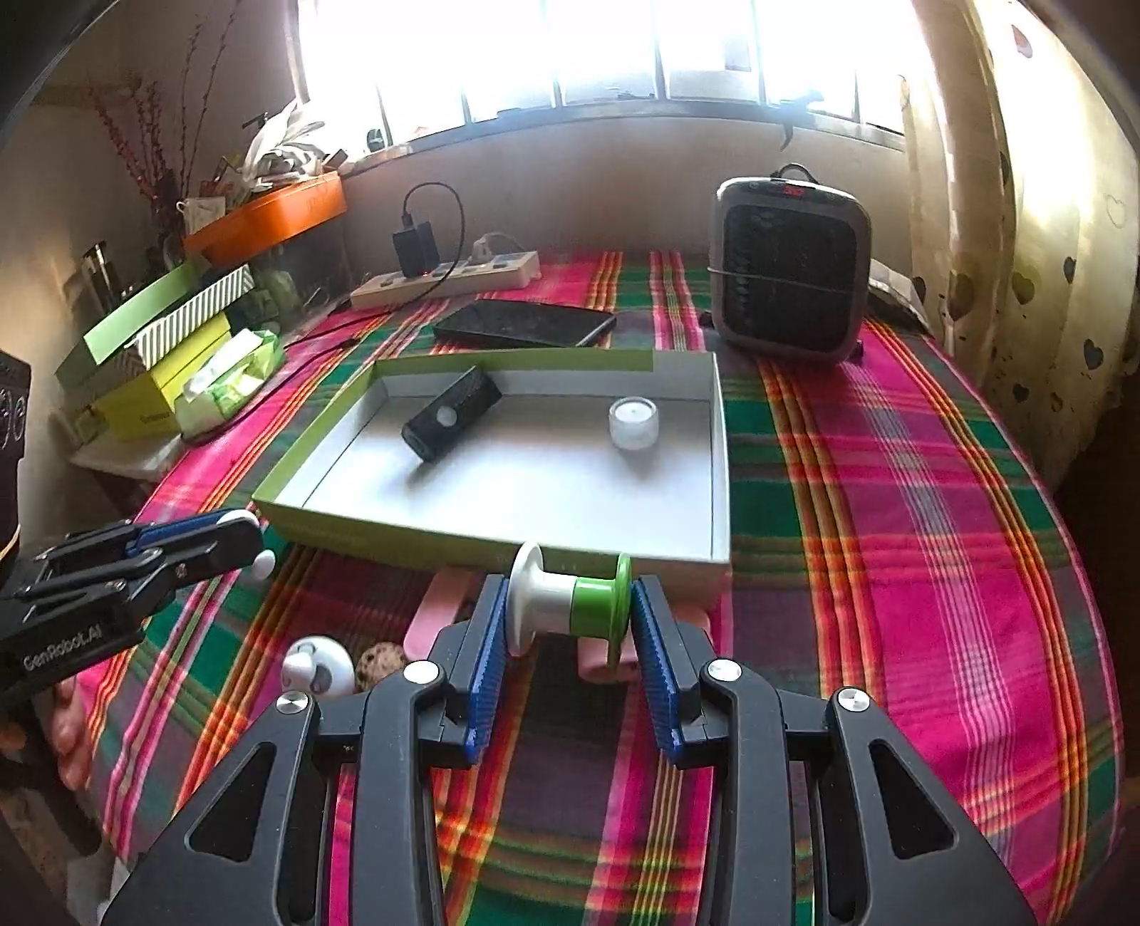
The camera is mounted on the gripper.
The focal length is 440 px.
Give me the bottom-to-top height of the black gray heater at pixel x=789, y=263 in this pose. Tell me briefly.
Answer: It stands 128 millimeters high.
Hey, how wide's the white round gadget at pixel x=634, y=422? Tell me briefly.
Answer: Approximately 27 millimeters.
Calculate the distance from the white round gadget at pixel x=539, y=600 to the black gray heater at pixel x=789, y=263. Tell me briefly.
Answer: 268 millimeters
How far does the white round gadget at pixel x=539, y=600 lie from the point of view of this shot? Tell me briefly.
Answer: Around 110 millimeters.
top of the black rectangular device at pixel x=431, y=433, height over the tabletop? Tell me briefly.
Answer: It reaches 28 millimeters.
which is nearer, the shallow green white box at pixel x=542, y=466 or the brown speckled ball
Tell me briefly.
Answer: The brown speckled ball is the nearer one.
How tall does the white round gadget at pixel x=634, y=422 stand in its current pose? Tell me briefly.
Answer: It's 20 millimeters tall.
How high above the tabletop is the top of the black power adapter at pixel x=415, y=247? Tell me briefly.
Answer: Its top is 92 millimeters up.
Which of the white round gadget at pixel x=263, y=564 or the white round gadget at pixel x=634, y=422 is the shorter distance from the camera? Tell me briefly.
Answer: That's the white round gadget at pixel x=263, y=564.
